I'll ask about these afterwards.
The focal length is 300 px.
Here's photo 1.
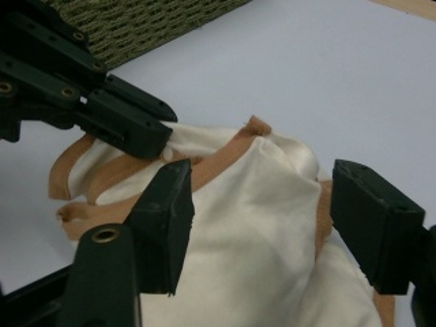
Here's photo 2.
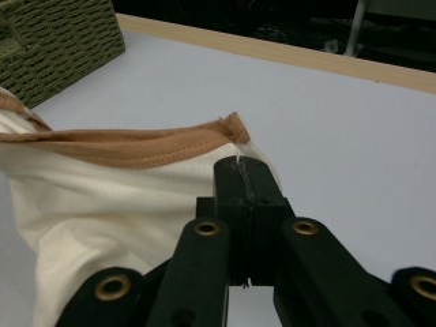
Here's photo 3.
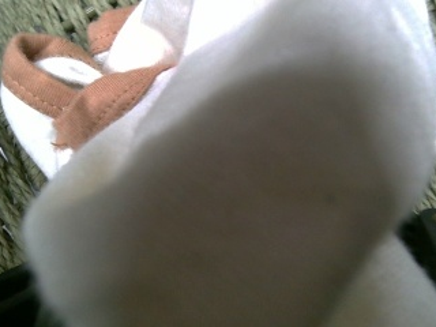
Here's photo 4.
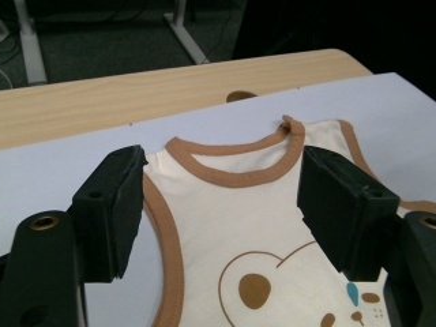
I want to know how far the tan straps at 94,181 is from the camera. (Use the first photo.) Roughly 15.7 centimetres.
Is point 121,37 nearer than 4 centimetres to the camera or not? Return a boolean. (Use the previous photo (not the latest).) false
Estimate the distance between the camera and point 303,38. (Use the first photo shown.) Somewhere near 33.9 centimetres.
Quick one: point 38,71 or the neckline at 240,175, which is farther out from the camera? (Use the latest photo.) The more distant is point 38,71.
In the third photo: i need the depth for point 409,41 7.5 centimetres from the camera.
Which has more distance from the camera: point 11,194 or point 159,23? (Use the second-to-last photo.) Point 11,194, by depth.
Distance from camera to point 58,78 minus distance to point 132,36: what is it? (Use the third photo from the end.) Estimated -12.1 centimetres.
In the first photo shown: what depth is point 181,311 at Its depth is about 13.1 centimetres.
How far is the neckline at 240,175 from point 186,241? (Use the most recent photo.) ~7.6 centimetres
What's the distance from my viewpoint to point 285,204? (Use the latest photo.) It's about 24.6 centimetres away.
